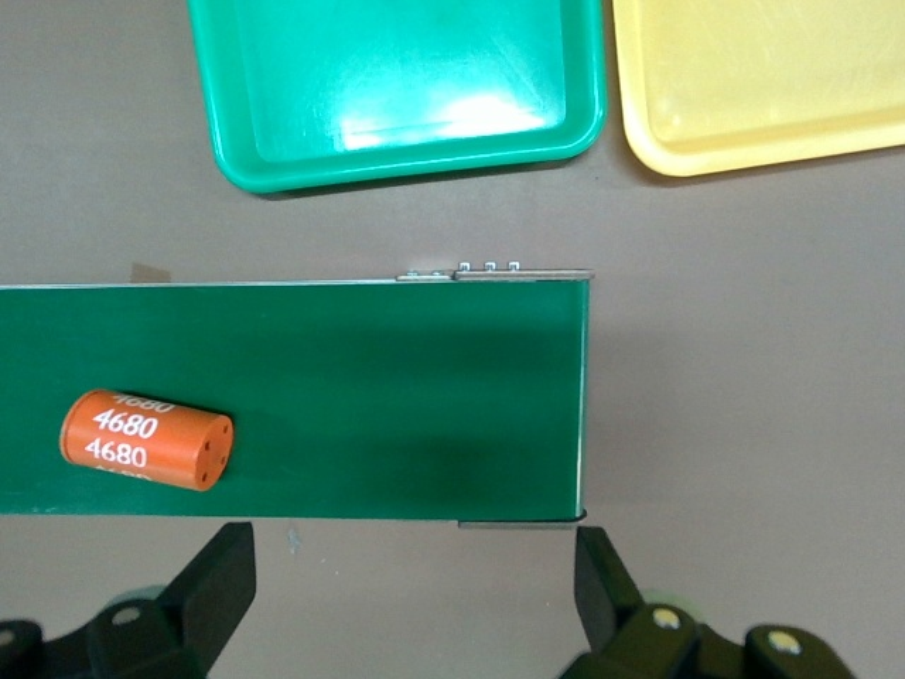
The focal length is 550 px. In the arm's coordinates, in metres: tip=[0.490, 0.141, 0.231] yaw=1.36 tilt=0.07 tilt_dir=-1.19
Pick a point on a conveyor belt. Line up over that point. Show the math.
Conveyor belt: pixel (382, 398)
Spot straight below the gripper: (452, 397)
Offset right in the image ≈ -0.042 m
Offset up in the image ≈ 0.000 m
Image right, in the arm's axes = (cos(yaw), sin(yaw)) = (cos(1.36), sin(1.36)) = (0.209, 0.978)
Image up, in the arm's axes = (-sin(yaw), cos(yaw)) = (-0.978, 0.209)
Move = offset right × image right + offset up × image up = -0.042 × (0.209, 0.978) + 0.000 × (-0.978, 0.209) = (-0.009, -0.041) m
New position = tip + move = (0.490, 0.141) + (-0.009, -0.041) = (0.481, 0.100) m
Distance to move = √((-0.009)² + (-0.041)²) = 0.042 m
Already lined up (within 0.02 m)? 0.042 ≥ 0.02, so no
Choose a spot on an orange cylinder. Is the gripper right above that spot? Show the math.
Orange cylinder: pixel (147, 440)
Spot straight below the gripper: (452, 397)
Offset right in the image ≈ -0.169 m
Offset up in the image ≈ -0.016 m
Image right, in the arm's axes = (cos(yaw), sin(yaw)) = (cos(1.36), sin(1.36)) = (0.209, 0.978)
Image up, in the arm's axes = (-sin(yaw), cos(yaw)) = (-0.978, 0.209)
Move = offset right × image right + offset up × image up = -0.169 × (0.209, 0.978) + (-0.016) × (-0.978, 0.209) = (-0.020, -0.169) m
New position = tip + move = (0.490, 0.141) + (-0.020, -0.169) = (0.470, -0.028) m
Distance to move = √((-0.020)² + (-0.169)²) = 0.170 m
Lined up (within 0.02 m)? 0.170 ≥ 0.02, so no
